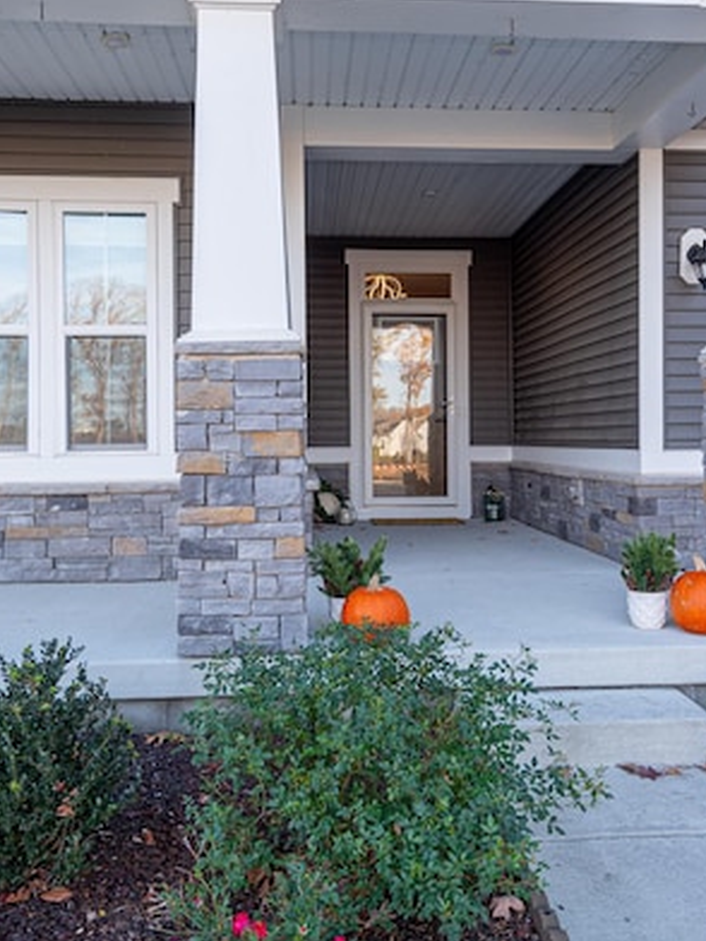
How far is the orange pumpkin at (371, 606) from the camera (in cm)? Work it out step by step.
Edge pixels: (341, 607), (410, 609)
True size ≈ 25.6 cm
Apparent size = √((410 − 341)² + (609 − 607)²) = 69 px
Focal length ≈ 870 px
Distance from the camera = focal length × true size / apparent size = 870 × 25.6 / 69 = 322.8 cm
